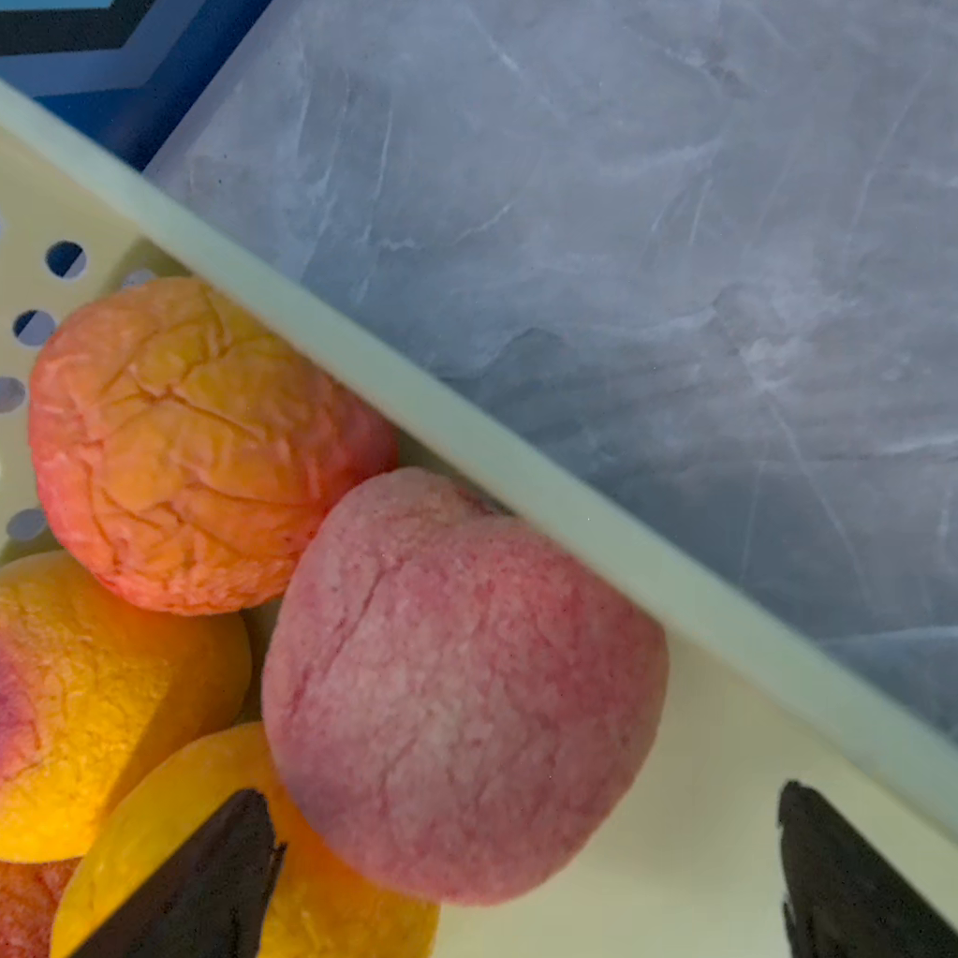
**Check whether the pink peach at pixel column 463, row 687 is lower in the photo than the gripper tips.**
no

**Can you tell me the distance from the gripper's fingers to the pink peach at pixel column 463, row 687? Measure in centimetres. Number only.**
2.6

